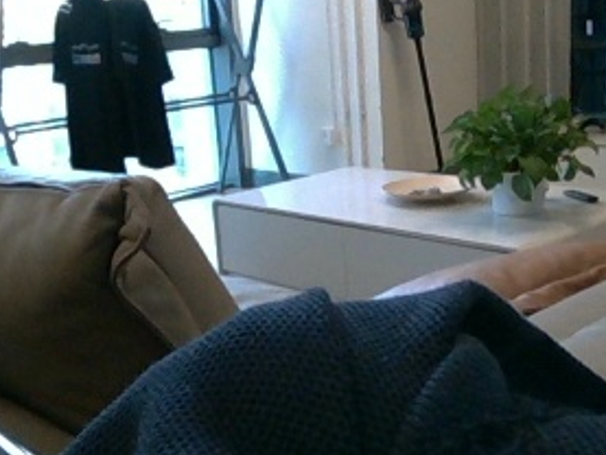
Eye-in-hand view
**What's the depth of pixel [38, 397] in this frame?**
Maybe 693 mm.

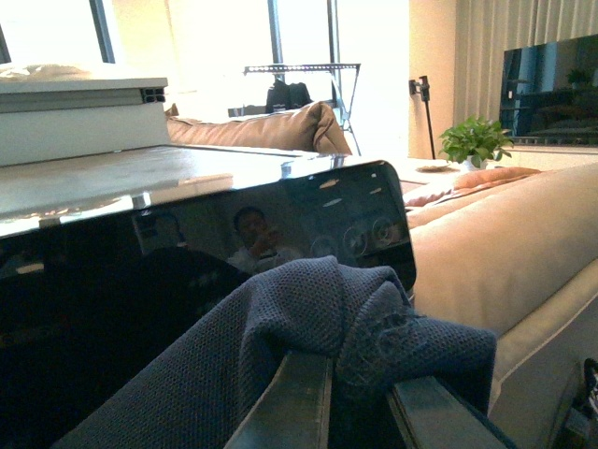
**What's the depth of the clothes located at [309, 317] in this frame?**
Maybe 81 mm.

